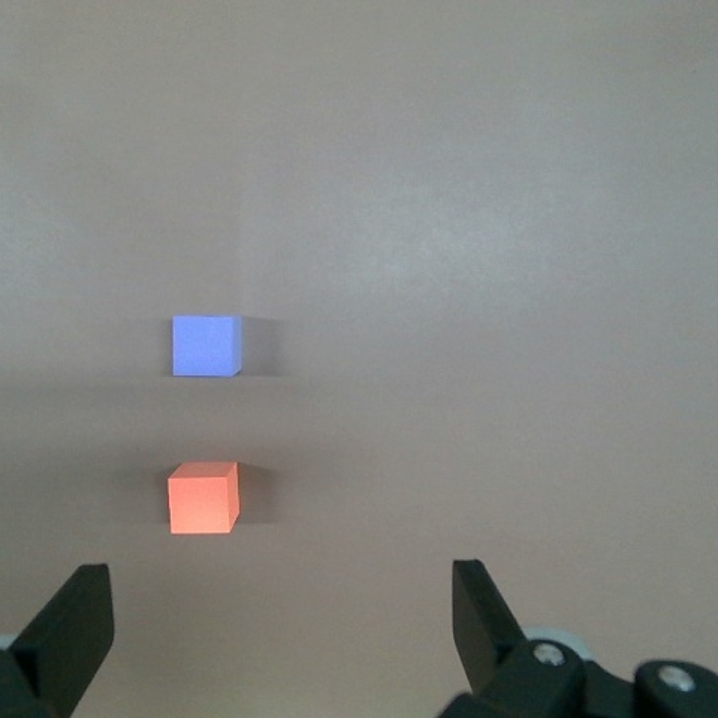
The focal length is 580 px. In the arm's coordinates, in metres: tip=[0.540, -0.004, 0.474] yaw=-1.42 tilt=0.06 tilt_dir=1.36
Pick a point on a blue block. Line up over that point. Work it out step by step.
Blue block: at (208, 343)
Where the gripper would land: (331, 373)
Error right in the image ≈ -0.121 m
Error up in the image ≈ 0.039 m
Image right, in the arm's axes = (cos(yaw), sin(yaw)) = (cos(-1.42), sin(-1.42)) = (0.150, -0.989)
Image up, in the arm's axes = (-sin(yaw), cos(yaw)) = (0.989, 0.150)
Move = error right × image right + error up × image up = -0.121 × (0.150, -0.989) + 0.039 × (0.989, 0.150) = (0.020, 0.126) m
Target = tip + move = (0.540, -0.004) + (0.020, 0.126) = (0.560, 0.122) m
Distance to move = √(0.020² + 0.126²) = 0.128 m
Lined up before the move (within 0.02 m)? 0.128 ≥ 0.02, so no
